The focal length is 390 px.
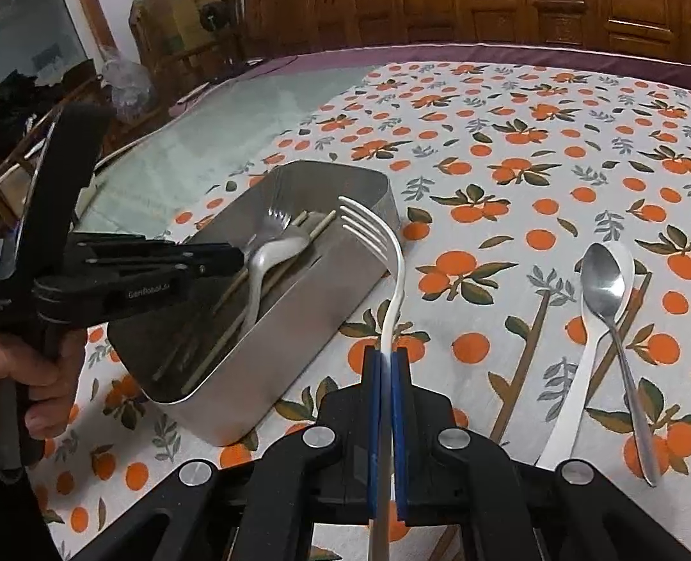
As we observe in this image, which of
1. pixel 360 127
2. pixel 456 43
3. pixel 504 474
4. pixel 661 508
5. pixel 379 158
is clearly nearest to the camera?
pixel 504 474

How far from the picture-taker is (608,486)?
2.21 inches

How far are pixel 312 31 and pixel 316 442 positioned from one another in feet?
5.83

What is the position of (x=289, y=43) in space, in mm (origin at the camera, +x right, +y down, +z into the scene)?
(-284, -1089, 1578)

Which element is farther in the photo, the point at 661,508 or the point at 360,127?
the point at 360,127

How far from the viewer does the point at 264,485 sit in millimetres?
67

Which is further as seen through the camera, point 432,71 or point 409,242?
point 432,71

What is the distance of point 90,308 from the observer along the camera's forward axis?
0.493 ft

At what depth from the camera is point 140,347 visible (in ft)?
0.85

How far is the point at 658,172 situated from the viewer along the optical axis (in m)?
0.26

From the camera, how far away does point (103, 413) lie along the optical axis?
10.04 inches

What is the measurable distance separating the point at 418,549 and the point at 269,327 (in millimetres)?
133

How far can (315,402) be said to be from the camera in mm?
219

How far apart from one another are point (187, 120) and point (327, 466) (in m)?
0.91

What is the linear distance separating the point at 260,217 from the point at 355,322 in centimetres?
13.3

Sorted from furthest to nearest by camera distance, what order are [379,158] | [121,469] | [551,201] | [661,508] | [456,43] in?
1. [456,43]
2. [379,158]
3. [551,201]
4. [121,469]
5. [661,508]

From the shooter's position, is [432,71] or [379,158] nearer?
[379,158]

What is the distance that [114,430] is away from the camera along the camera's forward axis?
0.790ft

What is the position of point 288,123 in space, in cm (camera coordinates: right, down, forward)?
(-9.1, -23.8, 56.6)

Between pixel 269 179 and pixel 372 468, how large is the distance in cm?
28.2

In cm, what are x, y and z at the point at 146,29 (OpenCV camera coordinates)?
(-107.4, -126.9, 154.4)

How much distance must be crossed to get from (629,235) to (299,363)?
0.798ft

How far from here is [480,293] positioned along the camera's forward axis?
23.8 cm
